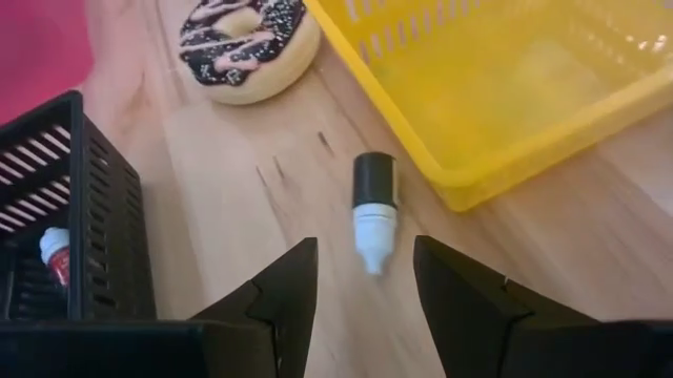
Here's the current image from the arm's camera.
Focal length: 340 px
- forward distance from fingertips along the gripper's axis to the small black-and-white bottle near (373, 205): 2.7 cm
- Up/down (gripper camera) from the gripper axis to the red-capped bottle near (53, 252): down
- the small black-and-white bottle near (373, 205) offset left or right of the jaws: right by 0.3 cm
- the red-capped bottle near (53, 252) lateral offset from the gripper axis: left by 14.7 cm
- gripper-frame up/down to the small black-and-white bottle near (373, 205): up by 0.5 cm
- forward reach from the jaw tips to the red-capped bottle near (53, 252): 4.4 cm
